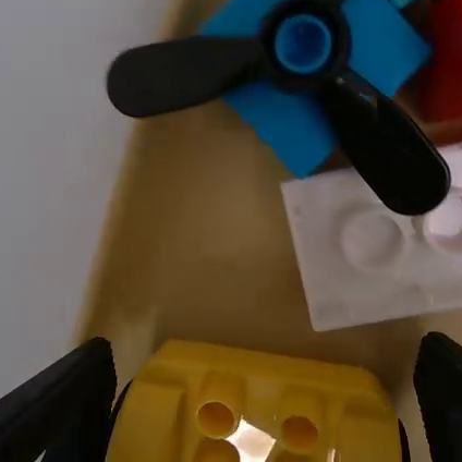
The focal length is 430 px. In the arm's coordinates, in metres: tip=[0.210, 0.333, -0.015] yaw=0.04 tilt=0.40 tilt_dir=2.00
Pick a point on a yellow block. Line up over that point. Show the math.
Yellow block: at (259, 409)
Where the gripper would land: (266, 358)
Gap right in the image ≈ 0.001 m
Gap up in the image ≈ -0.005 m
Image right, in the arm's axes = (cos(yaw), sin(yaw)) = (cos(0.04), sin(0.04)) = (0.999, 0.040)
Image up, in the arm's axes = (-sin(yaw), cos(yaw)) = (-0.040, 0.999)
Move = gap right × image right + gap up × image up = 0.001 × (0.999, 0.040) + (-0.005) × (-0.040, 0.999) = (0.001, -0.005) m
Target = tip + move = (0.210, 0.333) + (0.001, -0.005) = (0.211, 0.328) m
Distance to move = √(0.001² + (-0.005)²) = 0.005 m
Lined up before moving (within 0.02 m)? 0.005 < 0.02, so yes
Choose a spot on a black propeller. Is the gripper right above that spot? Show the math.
Black propeller: at (303, 43)
Where the gripper would land: (266, 358)
Gap right in the image ≈ 0.010 m
Gap up in the image ≈ 0.063 m
Image right, in the arm's axes = (cos(yaw), sin(yaw)) = (cos(0.04), sin(0.04)) = (0.999, 0.040)
Image up, in the arm's axes = (-sin(yaw), cos(yaw)) = (-0.040, 0.999)
Move = gap right × image right + gap up × image up = 0.010 × (0.999, 0.040) + 0.063 × (-0.040, 0.999) = (0.007, 0.063) m
Target = tip + move = (0.210, 0.333) + (0.007, 0.063) = (0.217, 0.396) m
Distance to move = √(0.007² + 0.063²) = 0.063 m
Lined up (within 0.02 m)? 0.063 ≥ 0.02, so no
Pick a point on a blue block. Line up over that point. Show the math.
Blue block: at (277, 124)
Where the gripper would land: (266, 358)
Gap right in the image ≈ 0.005 m
Gap up in the image ≈ 0.051 m
Image right, in the arm's axes = (cos(yaw), sin(yaw)) = (cos(0.04), sin(0.04)) = (0.999, 0.040)
Image up, in the arm's axes = (-sin(yaw), cos(yaw)) = (-0.040, 0.999)
Move = gap right × image right + gap up × image up = 0.005 × (0.999, 0.040) + 0.051 × (-0.040, 0.999) = (0.003, 0.051) m
Target = tip + move = (0.210, 0.333) + (0.003, 0.051) = (0.213, 0.384) m
Distance to move = √(0.003² + 0.051²) = 0.051 m
Lined up before moving (within 0.02 m)? 0.051 ≥ 0.02, so no
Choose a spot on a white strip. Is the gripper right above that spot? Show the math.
White strip: at (451, 228)
Where the gripper would land: (266, 358)
Gap right in the image ≈ 0.038 m
Gap up in the image ≈ 0.030 m
Image right, in the arm's axes = (cos(yaw), sin(yaw)) = (cos(0.04), sin(0.04)) = (0.999, 0.040)
Image up, in the arm's axes = (-sin(yaw), cos(yaw)) = (-0.040, 0.999)
Move = gap right × image right + gap up × image up = 0.038 × (0.999, 0.040) + 0.030 × (-0.040, 0.999) = (0.037, 0.031) m
Target = tip + move = (0.210, 0.333) + (0.037, 0.031) = (0.247, 0.364) m
Distance to move = √(0.037² + 0.031²) = 0.048 m
Lined up (within 0.02 m)? 0.048 ≥ 0.02, so no
